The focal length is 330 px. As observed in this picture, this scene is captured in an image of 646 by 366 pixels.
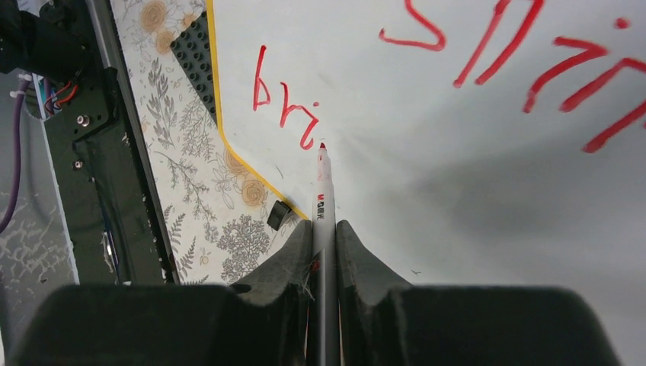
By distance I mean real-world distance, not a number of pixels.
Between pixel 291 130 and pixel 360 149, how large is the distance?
0.061 meters

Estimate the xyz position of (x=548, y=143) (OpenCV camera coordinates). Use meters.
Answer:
(0.086, -0.017, 0.126)

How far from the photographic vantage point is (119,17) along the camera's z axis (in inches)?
16.09

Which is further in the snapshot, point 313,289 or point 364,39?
point 364,39

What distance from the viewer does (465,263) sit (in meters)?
0.191

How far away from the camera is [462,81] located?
0.444 feet

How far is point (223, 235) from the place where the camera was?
34.4 centimetres

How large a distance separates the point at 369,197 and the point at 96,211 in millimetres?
351

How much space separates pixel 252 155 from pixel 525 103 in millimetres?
220

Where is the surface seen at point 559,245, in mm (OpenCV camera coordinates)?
(104, 26, 146)

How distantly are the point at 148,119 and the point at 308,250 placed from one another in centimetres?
35.5

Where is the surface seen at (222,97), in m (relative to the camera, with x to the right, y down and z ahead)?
(-0.085, -0.074, 0.271)

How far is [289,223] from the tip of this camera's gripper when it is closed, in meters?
0.178

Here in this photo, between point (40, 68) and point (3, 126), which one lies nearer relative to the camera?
point (40, 68)

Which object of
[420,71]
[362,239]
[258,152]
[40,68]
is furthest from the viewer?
[40,68]

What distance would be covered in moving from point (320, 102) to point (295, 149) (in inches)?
2.10

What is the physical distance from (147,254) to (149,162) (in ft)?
0.352

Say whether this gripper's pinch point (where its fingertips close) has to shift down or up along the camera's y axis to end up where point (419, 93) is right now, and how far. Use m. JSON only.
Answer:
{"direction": "up", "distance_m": 0.061}

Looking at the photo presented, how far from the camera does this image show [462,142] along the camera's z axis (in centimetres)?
15.0

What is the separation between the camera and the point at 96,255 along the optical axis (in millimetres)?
387

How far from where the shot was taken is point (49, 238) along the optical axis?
41.3 cm

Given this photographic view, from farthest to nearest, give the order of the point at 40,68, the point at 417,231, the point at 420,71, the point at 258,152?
the point at 40,68, the point at 258,152, the point at 417,231, the point at 420,71

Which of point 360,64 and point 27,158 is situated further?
point 27,158

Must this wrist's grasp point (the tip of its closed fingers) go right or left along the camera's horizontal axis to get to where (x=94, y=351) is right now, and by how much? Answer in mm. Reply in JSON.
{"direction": "left", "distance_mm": 21}

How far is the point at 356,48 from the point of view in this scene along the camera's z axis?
160 mm

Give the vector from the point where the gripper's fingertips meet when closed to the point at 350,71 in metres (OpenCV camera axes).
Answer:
(0.014, -0.078, 0.021)

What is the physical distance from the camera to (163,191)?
0.371 m
